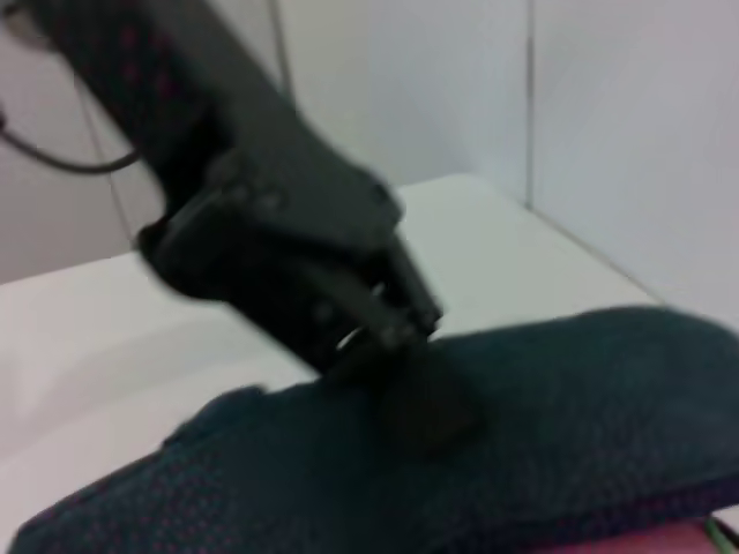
Prompt: Which one is closer up, the spot at column 8, row 367 or the spot at column 79, row 457?
A) the spot at column 8, row 367
B) the spot at column 79, row 457
Response: B

Prompt: I'd like the distance from the camera to the spot at column 283, row 364.
A) 3779 millimeters
B) 1936 millimeters
C) 992 millimeters
D) 508 millimeters
Response: D

Prompt: Report the depth value at the spot at column 96, row 279.
A) 620 millimeters
B) 180 millimeters
C) 334 millimeters
Response: A

Prompt: How far back from the lens is the spot at column 67, row 351?
A) 752 millimeters
B) 271 millimeters
C) 381 millimeters
D) 535 millimeters
Response: D

